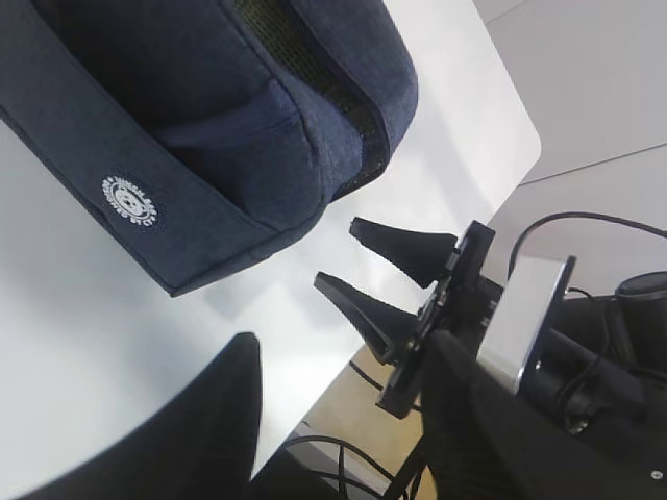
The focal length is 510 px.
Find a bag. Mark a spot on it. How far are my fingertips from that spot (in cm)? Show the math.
Where the fingertips would meet: pixel (345, 384), depth ≈ 12.0 cm
Bag: pixel (208, 135), depth ≈ 23.5 cm
Forward = object depth - fingertip depth = 23.5 - 12.0 = 11.5 cm
Right of the fingertips ≈ -6.0 cm
Down from the fingertips ≈ -8.0 cm
Straight-line distance = √(forward² + right² + down²) = √(11.5² + (-6.0)² + (-8.0)²) = 15.2 cm
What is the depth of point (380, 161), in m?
0.30
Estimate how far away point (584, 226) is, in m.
1.45
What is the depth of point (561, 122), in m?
1.22
